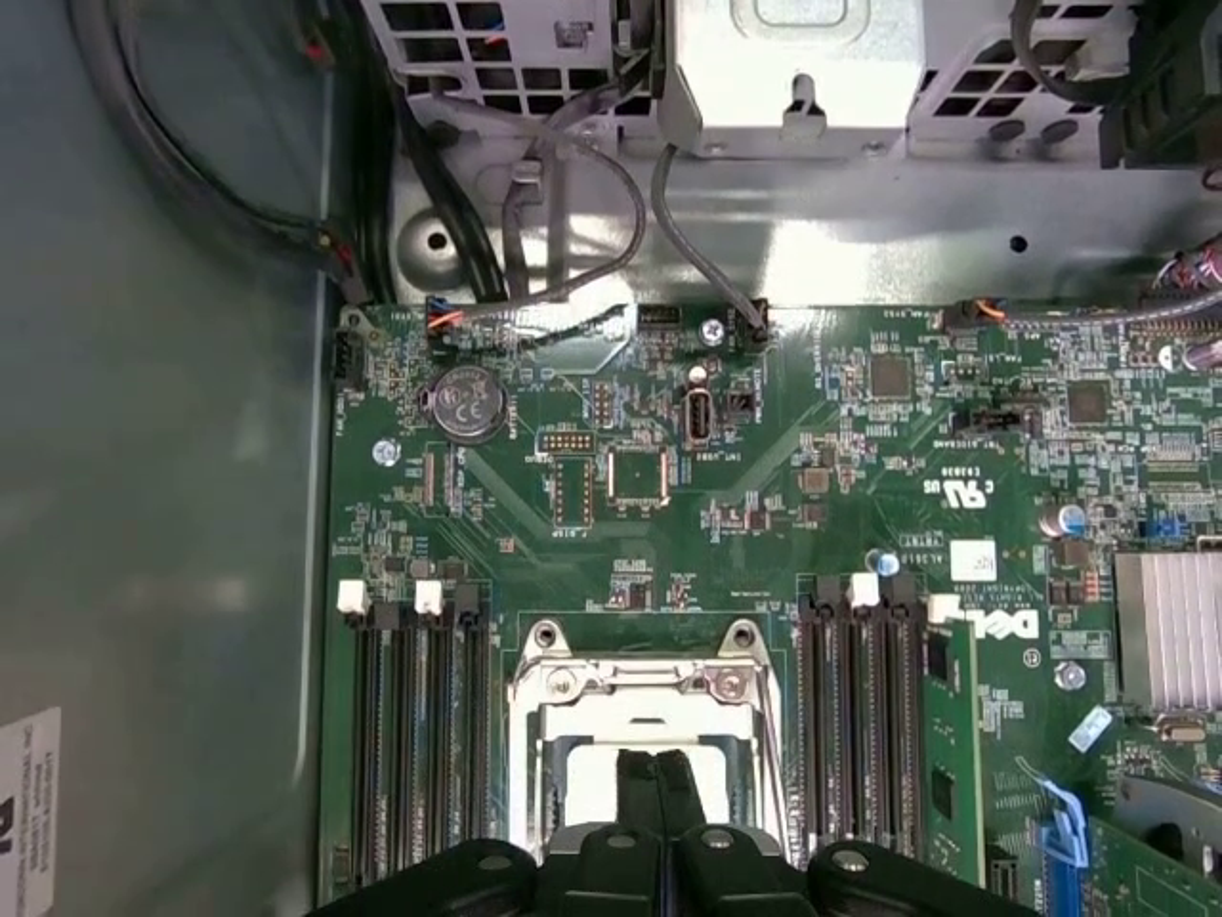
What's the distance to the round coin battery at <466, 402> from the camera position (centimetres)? 21.4
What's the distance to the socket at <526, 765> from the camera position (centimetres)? 20.7
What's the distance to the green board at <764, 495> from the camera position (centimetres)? 21.7
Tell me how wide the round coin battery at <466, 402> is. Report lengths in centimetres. 2.1
